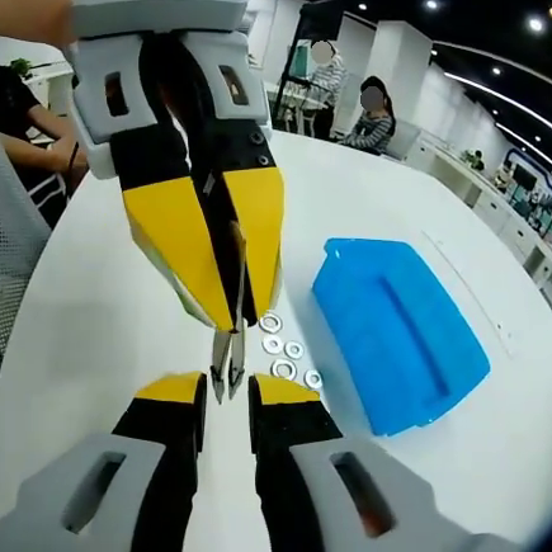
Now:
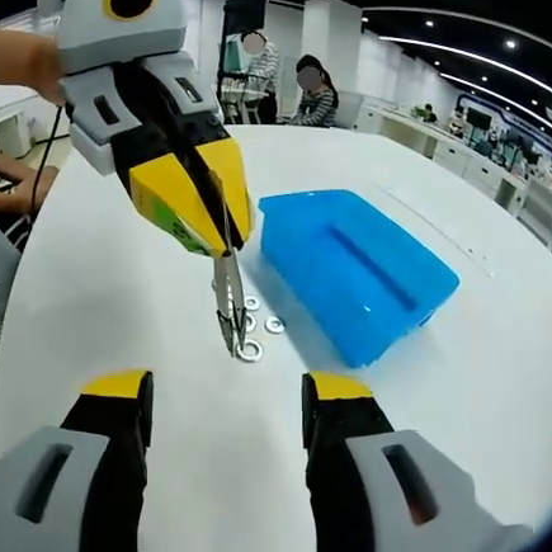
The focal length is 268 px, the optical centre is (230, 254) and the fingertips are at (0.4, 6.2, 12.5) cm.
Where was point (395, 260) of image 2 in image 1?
[437, 332]
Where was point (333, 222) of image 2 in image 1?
[387, 274]
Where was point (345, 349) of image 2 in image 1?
[375, 419]
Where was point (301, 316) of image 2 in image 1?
[341, 375]
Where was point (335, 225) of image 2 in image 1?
[388, 278]
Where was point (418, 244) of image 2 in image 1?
[462, 320]
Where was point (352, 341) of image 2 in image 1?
[382, 412]
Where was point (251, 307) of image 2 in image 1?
[294, 355]
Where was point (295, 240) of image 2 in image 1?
[350, 288]
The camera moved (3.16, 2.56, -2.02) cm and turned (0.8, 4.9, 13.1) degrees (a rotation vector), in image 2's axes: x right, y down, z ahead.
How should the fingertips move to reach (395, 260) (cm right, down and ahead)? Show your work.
Match in image 1: (437, 332)
Lens distortion: too large to triangulate
Depth ~ 23.3 cm
Right of the camera ~ 16.5 cm
Down from the camera ~ 0.7 cm
From the fingertips = (right, down, depth) - fingertips = (16.5, 0.7, 23.3) - (0.4, 6.2, 12.5) = (16.1, -5.5, 10.8) cm
Between the fingers? no
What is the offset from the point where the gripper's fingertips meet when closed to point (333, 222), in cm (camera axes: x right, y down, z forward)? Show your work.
Match in image 1: (387, 274)
Lens distortion: too large to triangulate
Depth ~ 29.9 cm
Right of the camera ~ 12.1 cm
Down from the camera ~ -3.7 cm
From the fingertips = (right, down, depth) - fingertips = (12.1, -3.7, 29.9) - (0.4, 6.2, 12.5) = (11.7, -9.9, 17.4) cm
Between the fingers? no
